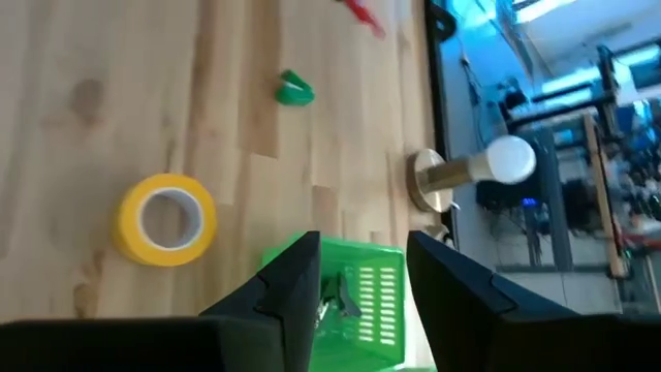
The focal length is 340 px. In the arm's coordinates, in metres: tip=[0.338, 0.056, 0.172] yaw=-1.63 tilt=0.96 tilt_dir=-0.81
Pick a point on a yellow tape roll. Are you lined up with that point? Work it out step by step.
Yellow tape roll: at (176, 186)
Going straight down, the gripper lands at: (182, 262)
Gap right in the image ≈ -0.011 m
Gap up in the image ≈ 0.049 m
Image right, in the arm's axes = (cos(yaw), sin(yaw)) = (cos(-1.63), sin(-1.63)) = (-0.059, -0.998)
Image up, in the arm's axes = (-sin(yaw), cos(yaw)) = (0.998, -0.059)
Move = gap right × image right + gap up × image up = -0.011 × (-0.059, -0.998) + 0.049 × (0.998, -0.059) = (0.050, 0.008) m
Target = tip + move = (0.338, 0.056) + (0.050, 0.008) = (0.388, 0.064) m
Length of the move = √(0.050² + 0.008²) = 0.051 m
Lined up (within 0.02 m)? 0.051 ≥ 0.02, so no
